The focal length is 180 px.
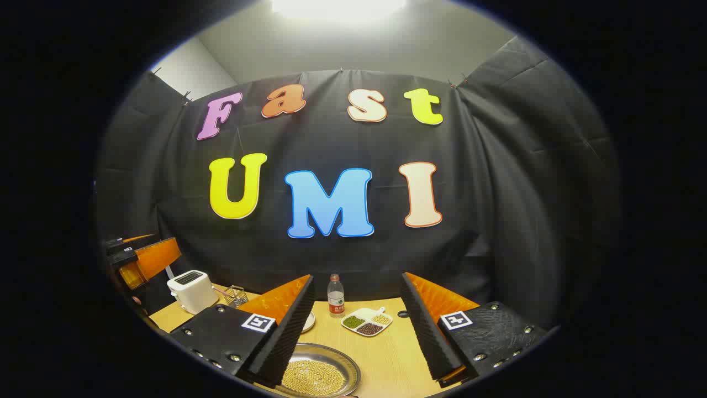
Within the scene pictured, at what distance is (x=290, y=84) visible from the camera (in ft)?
2.193

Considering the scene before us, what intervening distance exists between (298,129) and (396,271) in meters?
0.806

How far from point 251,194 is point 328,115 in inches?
19.98

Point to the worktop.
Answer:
[386, 354]

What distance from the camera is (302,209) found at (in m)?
0.671

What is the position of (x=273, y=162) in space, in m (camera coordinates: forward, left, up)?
(0.664, 0.341, 0.195)

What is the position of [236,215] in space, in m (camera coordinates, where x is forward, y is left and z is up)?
(0.635, 0.510, -0.061)

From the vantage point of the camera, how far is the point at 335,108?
681mm

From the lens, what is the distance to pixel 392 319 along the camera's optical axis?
50.1 centimetres

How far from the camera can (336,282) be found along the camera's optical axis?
0.564 meters

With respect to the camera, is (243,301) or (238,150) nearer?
(243,301)

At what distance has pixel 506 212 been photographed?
552 mm

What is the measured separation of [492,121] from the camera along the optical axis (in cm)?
57.8

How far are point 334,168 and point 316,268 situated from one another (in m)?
0.468

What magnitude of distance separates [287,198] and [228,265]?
18.79 inches

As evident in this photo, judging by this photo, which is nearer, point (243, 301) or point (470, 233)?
point (243, 301)

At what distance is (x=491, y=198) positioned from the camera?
63.8cm
